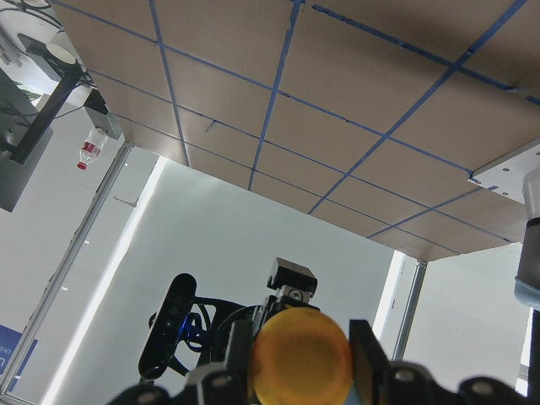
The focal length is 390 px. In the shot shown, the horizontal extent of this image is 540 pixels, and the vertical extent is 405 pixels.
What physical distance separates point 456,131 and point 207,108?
55.6 centimetres

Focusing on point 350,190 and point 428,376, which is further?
point 350,190

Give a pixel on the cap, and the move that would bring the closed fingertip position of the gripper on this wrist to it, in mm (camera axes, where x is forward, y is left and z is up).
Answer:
(302, 363), offset (-17, 1, -1)

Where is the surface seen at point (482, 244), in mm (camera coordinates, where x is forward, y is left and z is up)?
(1128, -605, -120)

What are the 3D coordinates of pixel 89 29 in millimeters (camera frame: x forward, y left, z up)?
(802, 375, 354)

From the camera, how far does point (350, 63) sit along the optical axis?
622 mm

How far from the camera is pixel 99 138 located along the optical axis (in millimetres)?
1429

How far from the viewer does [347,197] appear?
1169 mm

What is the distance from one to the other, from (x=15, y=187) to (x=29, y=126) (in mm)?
202

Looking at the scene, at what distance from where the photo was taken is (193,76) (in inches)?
32.64

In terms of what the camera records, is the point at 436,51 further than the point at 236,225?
No

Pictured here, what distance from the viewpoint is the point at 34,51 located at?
112.0cm

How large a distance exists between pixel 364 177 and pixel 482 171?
0.963 ft

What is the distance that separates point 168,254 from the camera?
2.35 metres

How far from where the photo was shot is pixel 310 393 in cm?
13.9

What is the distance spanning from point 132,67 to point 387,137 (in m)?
0.58

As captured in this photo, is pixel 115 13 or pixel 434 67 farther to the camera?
pixel 115 13

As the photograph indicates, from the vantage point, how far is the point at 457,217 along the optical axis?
3.353 feet
